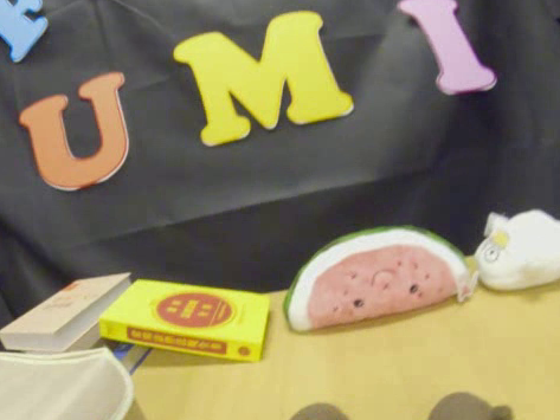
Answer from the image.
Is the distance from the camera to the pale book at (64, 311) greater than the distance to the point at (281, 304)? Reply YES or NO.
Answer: NO
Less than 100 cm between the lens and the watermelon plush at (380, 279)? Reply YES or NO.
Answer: YES
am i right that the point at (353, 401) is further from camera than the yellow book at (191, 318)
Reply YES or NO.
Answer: NO
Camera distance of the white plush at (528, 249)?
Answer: 0.504 m
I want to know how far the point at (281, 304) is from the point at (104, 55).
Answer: 0.846 m
